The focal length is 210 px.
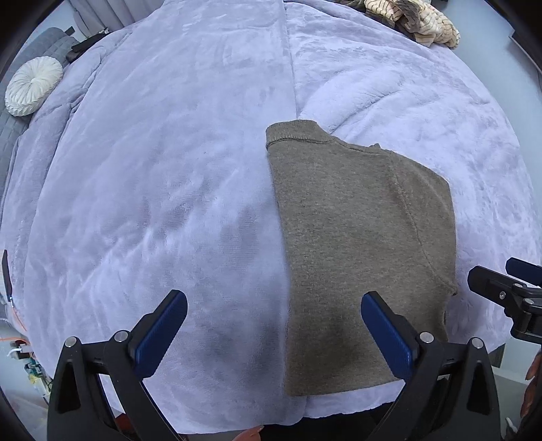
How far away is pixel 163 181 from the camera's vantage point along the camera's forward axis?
0.823ft

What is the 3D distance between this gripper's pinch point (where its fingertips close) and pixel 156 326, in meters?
0.076

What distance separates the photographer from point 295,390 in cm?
17.1

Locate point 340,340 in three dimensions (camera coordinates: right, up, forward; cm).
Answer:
(6.7, -10.7, 17.7)

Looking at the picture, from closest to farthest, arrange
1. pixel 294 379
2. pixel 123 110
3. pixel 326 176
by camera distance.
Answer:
pixel 294 379 → pixel 326 176 → pixel 123 110

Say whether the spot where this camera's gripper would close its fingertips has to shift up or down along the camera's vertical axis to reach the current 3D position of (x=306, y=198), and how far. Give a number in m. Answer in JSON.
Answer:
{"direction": "up", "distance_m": 0.068}

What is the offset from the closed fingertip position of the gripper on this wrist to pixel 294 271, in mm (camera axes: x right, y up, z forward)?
(21, -2, 57)

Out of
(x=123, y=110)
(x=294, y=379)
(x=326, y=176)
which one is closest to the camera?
(x=294, y=379)

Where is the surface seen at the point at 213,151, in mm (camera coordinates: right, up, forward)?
(-78, 106, 257)

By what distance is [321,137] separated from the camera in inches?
9.45

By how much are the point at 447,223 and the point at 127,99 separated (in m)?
0.582

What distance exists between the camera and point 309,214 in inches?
7.88

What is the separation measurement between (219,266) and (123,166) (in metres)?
0.225

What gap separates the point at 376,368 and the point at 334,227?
6.49 inches

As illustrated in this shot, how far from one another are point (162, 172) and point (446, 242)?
0.392 metres

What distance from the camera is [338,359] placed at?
0.174 meters

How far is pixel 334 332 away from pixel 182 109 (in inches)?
14.65

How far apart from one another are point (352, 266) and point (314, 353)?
0.095 metres

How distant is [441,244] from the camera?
0.200 meters

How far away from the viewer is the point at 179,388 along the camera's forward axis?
0.194 m

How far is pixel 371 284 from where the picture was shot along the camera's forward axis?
0.190 metres

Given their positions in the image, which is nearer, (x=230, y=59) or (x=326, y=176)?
(x=326, y=176)

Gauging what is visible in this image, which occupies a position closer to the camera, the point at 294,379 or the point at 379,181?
the point at 294,379

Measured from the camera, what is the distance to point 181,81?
0.944ft

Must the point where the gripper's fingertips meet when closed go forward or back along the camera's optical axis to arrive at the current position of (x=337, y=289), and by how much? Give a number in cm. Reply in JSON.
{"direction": "forward", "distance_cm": 5.3}

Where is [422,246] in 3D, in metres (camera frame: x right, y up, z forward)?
(0.180, -0.019, 0.202)

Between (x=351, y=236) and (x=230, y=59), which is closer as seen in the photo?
(x=351, y=236)
